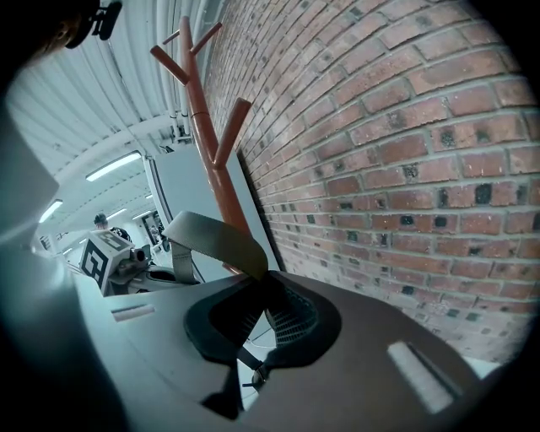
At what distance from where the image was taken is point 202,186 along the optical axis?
67.0cm

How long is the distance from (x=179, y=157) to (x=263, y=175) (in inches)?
19.81

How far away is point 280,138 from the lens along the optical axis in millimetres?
486

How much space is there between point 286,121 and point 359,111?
26.9cm

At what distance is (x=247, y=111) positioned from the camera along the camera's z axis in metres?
0.121

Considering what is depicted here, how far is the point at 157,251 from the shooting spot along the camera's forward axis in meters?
3.924

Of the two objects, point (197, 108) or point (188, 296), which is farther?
point (197, 108)

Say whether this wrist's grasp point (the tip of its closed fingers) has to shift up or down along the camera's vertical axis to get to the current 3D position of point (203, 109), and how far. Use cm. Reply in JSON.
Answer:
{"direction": "up", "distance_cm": 21.1}

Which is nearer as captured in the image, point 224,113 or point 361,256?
point 361,256

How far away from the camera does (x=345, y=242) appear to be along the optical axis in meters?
0.414

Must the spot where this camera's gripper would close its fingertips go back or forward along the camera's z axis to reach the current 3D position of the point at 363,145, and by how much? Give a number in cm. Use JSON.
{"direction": "forward", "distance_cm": 14.6}

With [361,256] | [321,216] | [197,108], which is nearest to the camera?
[197,108]

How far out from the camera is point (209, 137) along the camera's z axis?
0.158m

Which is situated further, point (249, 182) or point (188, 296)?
point (249, 182)

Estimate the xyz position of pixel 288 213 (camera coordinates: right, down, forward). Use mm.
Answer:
(92, 9, 664)

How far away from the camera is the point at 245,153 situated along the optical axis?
31.30 inches

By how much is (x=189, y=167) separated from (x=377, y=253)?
3.071 ft

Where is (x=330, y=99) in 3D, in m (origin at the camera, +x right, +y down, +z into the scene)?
(0.161, -0.306, 0.257)

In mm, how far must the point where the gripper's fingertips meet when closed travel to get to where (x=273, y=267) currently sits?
871

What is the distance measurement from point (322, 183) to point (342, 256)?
0.293 metres

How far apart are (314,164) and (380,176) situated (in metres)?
0.214

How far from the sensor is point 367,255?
0.350m

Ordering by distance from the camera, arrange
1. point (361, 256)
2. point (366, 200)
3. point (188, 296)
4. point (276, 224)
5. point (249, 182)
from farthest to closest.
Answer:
point (249, 182) → point (276, 224) → point (361, 256) → point (366, 200) → point (188, 296)

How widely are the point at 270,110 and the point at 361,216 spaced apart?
20.97 inches

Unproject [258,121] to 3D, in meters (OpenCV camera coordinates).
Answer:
(-0.059, -0.448, 0.546)

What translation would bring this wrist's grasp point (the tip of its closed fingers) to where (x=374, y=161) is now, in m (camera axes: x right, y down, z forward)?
(0.259, -0.176, 0.140)

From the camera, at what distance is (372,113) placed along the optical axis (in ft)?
0.645
